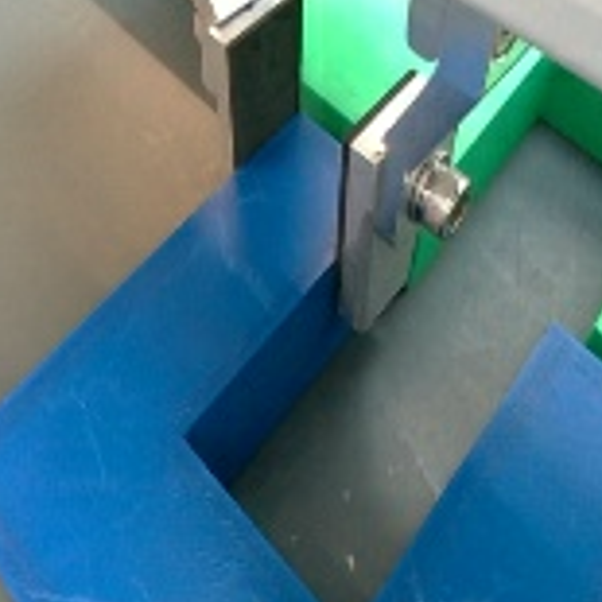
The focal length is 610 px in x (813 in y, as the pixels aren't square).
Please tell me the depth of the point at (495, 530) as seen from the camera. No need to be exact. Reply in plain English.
It's roughly 11 centimetres from the lens.

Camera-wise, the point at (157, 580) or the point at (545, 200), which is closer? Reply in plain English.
The point at (157, 580) is in front.

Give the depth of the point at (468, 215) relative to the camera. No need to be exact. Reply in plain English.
Maybe 18 centimetres.

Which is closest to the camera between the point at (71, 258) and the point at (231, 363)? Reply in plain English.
The point at (231, 363) is closer to the camera.

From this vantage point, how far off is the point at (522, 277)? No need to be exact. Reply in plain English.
17 centimetres from the camera.

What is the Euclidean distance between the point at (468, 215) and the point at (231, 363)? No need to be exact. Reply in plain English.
Roughly 9 centimetres.

